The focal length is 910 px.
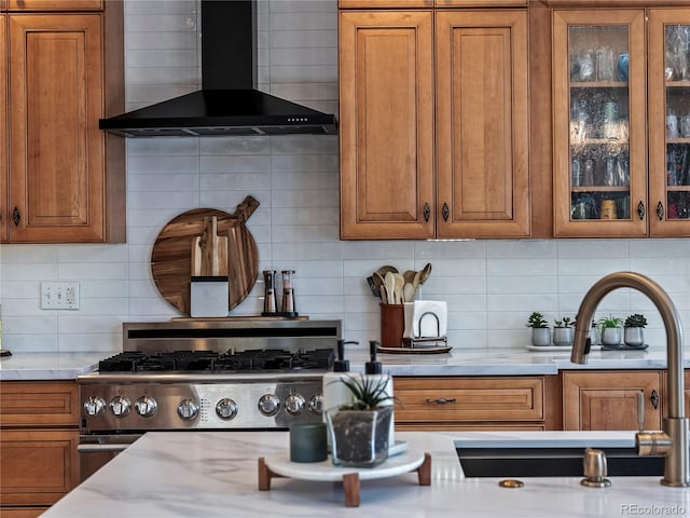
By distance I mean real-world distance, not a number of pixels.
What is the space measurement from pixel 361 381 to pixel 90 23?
8.87 ft

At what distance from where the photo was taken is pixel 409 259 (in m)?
4.18

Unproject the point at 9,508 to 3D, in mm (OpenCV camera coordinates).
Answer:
(-1290, 959, 3514)

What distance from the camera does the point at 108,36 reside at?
12.9ft

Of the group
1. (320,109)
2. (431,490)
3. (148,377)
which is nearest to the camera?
(431,490)

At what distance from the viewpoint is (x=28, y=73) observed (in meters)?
3.87

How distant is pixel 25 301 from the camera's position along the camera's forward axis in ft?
13.8

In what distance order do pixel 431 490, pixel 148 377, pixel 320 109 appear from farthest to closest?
pixel 320 109
pixel 148 377
pixel 431 490

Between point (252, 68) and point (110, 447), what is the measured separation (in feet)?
5.60

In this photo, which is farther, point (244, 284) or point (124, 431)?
point (244, 284)

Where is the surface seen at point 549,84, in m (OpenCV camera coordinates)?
(0.85, -0.72, 3.79)

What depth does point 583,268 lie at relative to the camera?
415 centimetres

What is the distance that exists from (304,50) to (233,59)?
1.21 ft

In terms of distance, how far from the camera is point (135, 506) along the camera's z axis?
5.26 ft

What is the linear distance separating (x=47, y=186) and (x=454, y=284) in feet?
6.01

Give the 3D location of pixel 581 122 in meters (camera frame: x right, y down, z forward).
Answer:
(0.98, -0.57, 3.80)

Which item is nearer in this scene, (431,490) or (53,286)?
(431,490)

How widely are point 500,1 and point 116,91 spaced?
5.58 feet

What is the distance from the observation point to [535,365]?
3.48 metres

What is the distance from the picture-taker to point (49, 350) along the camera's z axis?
13.8 ft

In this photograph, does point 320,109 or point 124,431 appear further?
point 320,109

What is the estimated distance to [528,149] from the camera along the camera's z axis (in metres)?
3.77

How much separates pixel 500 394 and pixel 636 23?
1.63 meters
